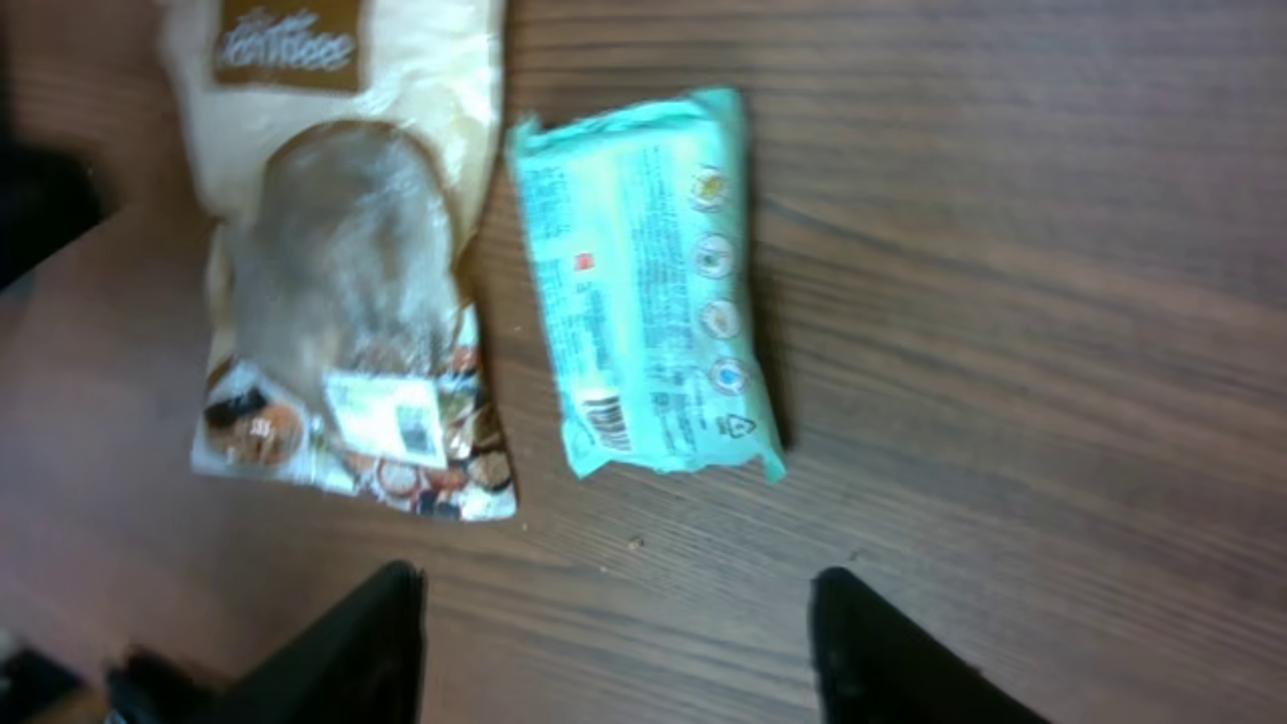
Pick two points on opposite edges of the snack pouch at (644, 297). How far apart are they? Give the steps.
Real size: about 12.4 cm
Edge pixels: (623, 108), (664, 472)
Apparent size = sqrt((664 - 623)^2 + (472 - 108)^2) = 366 px
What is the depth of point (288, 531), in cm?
34.7
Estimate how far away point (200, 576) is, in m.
0.39
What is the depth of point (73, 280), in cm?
35.7
